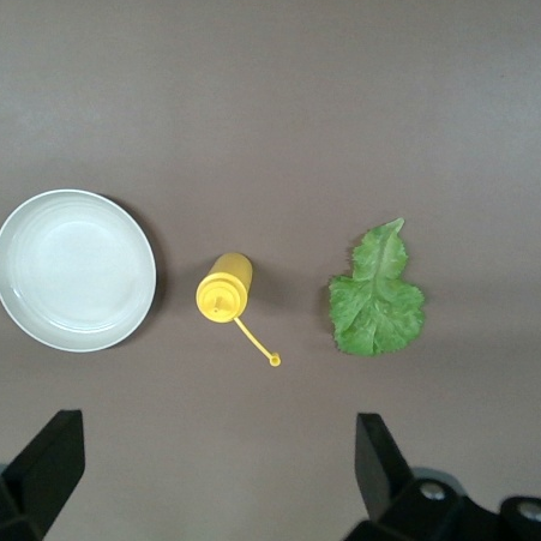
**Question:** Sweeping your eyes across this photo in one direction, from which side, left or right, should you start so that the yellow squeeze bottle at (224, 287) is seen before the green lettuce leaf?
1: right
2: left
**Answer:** 2

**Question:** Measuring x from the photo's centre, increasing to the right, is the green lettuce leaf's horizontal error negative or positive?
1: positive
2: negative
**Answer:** 1

